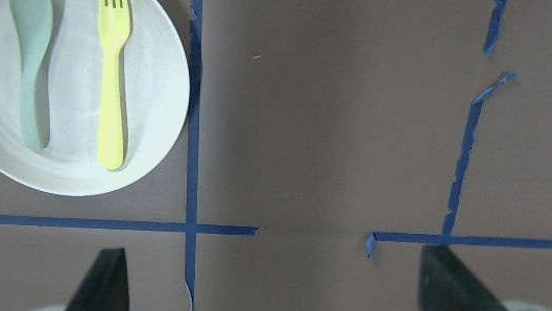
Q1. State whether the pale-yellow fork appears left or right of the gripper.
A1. Left

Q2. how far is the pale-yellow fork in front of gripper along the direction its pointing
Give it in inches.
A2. 10 in

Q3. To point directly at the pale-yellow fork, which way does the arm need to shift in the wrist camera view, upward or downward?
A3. Up

